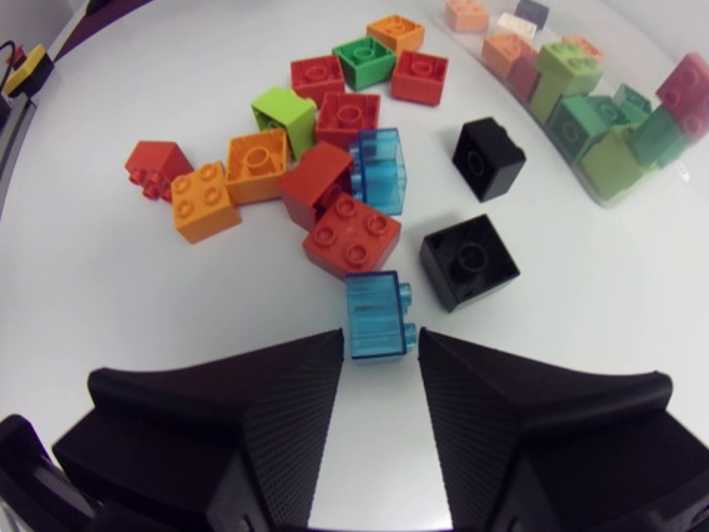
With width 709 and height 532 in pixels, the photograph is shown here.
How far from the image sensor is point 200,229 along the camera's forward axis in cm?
15.8

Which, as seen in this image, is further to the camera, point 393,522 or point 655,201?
point 655,201

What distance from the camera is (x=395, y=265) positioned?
0.514 feet

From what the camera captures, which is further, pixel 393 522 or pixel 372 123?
pixel 372 123

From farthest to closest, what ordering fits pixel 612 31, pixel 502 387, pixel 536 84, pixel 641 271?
pixel 536 84 → pixel 641 271 → pixel 612 31 → pixel 502 387

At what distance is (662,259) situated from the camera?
0.486 ft

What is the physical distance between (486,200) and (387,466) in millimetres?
139

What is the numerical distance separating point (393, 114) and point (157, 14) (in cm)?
40.4

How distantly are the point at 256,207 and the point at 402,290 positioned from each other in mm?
94

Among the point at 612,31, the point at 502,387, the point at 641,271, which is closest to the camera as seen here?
the point at 502,387

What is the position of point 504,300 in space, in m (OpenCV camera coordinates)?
(0.070, 0.017, 0.147)

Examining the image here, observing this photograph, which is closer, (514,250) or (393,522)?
(393,522)

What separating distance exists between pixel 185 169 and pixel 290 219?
0.072m

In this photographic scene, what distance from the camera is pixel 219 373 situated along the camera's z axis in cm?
5.5

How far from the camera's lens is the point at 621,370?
0.421 ft

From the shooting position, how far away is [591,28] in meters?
0.102

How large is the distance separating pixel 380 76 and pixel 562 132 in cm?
12.3

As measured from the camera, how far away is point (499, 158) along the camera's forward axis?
14.0cm

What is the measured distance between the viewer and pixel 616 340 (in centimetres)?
13.4

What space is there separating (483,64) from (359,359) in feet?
0.755

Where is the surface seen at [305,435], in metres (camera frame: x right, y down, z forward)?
(-0.012, 0.037, 0.067)

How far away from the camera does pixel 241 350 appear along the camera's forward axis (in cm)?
14.5

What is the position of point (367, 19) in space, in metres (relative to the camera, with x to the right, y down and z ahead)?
(0.006, -0.219, 0.242)
